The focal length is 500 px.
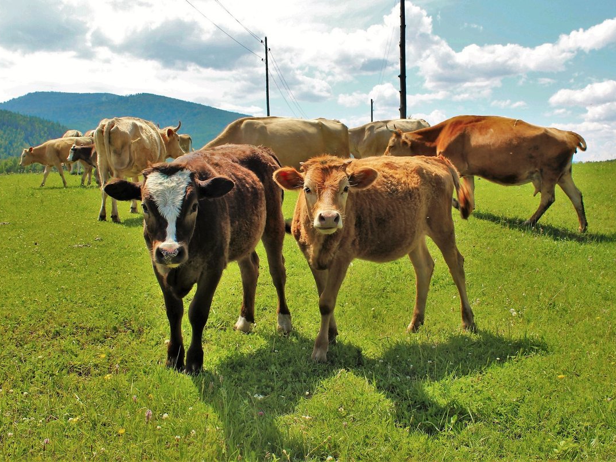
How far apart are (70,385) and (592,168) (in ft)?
76.3

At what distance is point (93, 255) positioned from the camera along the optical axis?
9758mm

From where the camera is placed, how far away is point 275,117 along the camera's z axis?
1811 centimetres

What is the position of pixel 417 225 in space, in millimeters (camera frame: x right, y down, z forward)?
(1404, -74, 6380)

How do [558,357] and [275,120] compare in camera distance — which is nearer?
[558,357]

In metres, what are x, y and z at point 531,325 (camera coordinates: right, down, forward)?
(2.88, 1.22, 6.42)

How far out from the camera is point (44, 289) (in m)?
7.51

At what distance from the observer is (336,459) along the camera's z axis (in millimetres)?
3840

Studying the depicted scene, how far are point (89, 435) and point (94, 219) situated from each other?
35.7 ft

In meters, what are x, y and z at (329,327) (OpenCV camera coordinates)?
(0.25, 1.16, 5.97)

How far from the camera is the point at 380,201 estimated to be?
623 centimetres

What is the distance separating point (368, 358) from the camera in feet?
18.4

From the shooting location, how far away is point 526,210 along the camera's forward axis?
1476 centimetres

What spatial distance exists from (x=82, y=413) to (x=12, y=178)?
91.0 feet

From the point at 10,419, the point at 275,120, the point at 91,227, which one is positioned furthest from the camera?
the point at 275,120

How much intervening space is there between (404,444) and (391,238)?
2716 millimetres

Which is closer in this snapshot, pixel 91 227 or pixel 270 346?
pixel 270 346

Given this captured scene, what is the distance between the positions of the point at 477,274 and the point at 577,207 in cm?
521

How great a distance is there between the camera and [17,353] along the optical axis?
547cm

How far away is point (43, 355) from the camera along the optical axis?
5.44 m

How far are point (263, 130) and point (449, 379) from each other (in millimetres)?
13455

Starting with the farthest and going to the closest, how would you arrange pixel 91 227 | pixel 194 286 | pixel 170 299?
pixel 91 227 → pixel 194 286 → pixel 170 299

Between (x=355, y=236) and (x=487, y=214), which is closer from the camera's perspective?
(x=355, y=236)
